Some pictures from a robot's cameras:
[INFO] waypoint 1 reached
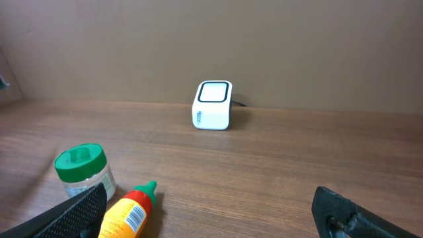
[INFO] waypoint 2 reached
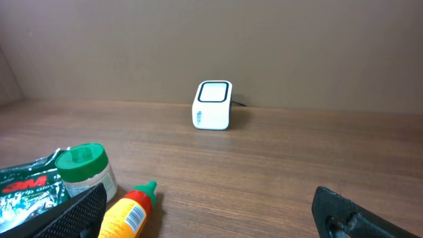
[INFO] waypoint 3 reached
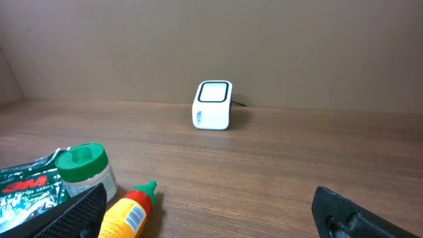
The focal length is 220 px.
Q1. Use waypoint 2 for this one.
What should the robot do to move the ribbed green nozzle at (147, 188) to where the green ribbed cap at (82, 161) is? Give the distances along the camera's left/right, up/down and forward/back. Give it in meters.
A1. 0.087 to the left / 0.042 up / 0.014 back

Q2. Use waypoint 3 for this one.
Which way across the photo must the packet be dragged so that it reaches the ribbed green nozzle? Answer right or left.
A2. right

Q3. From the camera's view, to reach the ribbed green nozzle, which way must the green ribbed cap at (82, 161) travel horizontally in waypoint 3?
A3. right

